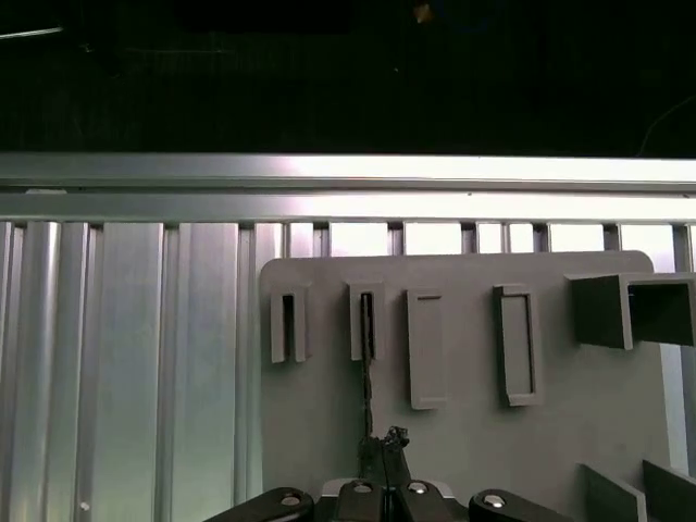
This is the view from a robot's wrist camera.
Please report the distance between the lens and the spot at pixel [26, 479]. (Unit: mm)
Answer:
About 213 mm from the camera.
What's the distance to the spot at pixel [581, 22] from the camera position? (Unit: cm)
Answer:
Around 108.3 cm.
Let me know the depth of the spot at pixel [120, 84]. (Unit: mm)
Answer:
The depth is 1010 mm.
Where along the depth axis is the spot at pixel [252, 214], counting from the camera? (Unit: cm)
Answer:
Somewhere near 22.6 cm.
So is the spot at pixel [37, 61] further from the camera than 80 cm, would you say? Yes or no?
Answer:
yes
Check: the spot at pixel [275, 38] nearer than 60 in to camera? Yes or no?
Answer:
yes
